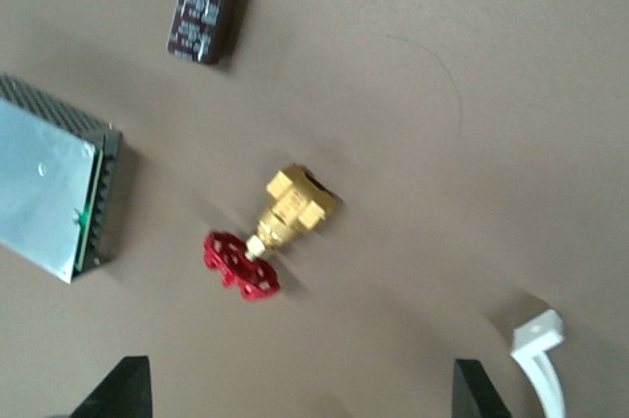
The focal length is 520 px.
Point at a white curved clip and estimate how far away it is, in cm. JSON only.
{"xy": [544, 365], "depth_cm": 26.4}
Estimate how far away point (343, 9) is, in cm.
27.3
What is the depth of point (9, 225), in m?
0.34
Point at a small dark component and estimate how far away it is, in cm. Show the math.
Position in the image: (204, 15)
Opposite edges: (175, 11), (228, 23)
Span in the image = √((228 - 175)² + (23 - 11)²) = 54 px
Physical span ≈ 2.8 cm
Distance = focal length · physical span / span in the image = 520 · 2.8 / 54 = 27.0 cm
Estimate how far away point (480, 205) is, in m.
0.27
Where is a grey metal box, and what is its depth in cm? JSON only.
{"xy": [24, 172], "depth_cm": 32.4}
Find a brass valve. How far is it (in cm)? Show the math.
Position in the image: (284, 218)
Opposite edges: (249, 256), (316, 180)
Span in the image = √((316 - 249)² + (256 - 180)²) = 101 px
Physical span ≈ 5.7 cm
Distance = focal length · physical span / span in the image = 520 · 5.7 / 101 = 29.3 cm
